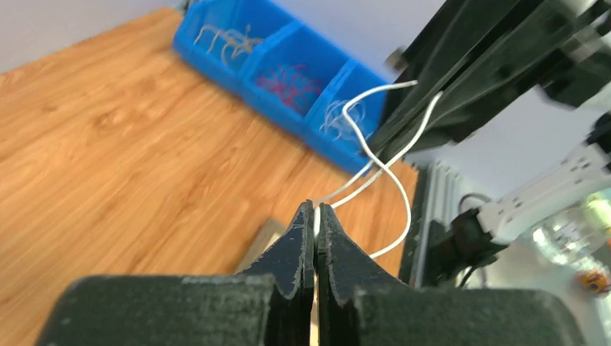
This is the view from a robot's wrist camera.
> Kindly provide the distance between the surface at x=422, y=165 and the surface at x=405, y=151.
784 mm
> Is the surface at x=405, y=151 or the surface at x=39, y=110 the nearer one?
The surface at x=405, y=151
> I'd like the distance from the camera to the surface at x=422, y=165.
925 mm
